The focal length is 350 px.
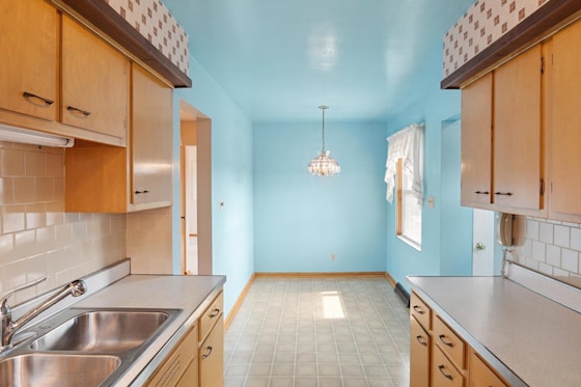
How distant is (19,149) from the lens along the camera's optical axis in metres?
1.49

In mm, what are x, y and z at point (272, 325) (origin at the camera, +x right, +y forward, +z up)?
(-195, 3762, -1437)

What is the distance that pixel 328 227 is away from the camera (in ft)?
19.0

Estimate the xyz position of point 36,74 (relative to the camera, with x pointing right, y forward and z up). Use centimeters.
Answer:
(-77, 109, 36)

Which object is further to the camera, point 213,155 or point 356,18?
point 213,155

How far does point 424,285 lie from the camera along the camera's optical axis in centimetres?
198

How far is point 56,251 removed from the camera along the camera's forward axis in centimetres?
169

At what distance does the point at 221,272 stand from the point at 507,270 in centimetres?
263

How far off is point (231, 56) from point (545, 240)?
2.49 meters

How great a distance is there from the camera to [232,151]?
429cm

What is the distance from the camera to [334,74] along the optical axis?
10.8ft

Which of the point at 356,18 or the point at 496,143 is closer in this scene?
the point at 496,143

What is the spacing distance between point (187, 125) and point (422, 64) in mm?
3313

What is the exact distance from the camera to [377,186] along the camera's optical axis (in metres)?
5.73

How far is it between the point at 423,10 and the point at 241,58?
1442 millimetres

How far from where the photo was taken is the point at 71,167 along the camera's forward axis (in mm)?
1712

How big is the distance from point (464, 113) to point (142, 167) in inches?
72.6

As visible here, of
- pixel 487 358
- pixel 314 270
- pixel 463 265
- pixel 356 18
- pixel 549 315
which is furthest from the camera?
pixel 314 270

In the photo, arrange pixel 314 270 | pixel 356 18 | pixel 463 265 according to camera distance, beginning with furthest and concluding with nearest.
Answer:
1. pixel 314 270
2. pixel 463 265
3. pixel 356 18

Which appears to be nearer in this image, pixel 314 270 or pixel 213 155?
pixel 213 155

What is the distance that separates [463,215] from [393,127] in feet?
7.33

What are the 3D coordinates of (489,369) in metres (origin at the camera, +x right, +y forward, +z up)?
(0.73, 1.24, -0.65)

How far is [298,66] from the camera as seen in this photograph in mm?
3083
